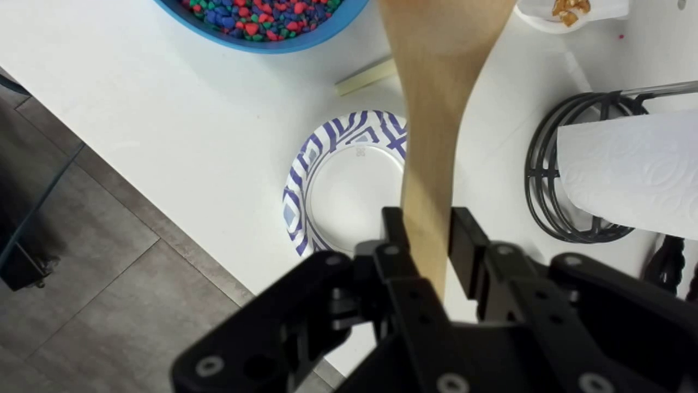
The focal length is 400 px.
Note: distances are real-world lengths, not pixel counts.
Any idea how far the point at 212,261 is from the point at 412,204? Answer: 44.2 inches
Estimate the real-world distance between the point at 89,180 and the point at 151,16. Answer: 37.4 inches
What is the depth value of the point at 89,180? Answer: 41.9 inches
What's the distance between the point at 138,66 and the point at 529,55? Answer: 14.1 inches
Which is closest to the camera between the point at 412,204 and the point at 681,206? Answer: the point at 412,204
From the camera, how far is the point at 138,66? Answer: 11.8 inches
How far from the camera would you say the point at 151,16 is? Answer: 11.7 inches
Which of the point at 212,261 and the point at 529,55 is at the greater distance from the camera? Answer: the point at 212,261
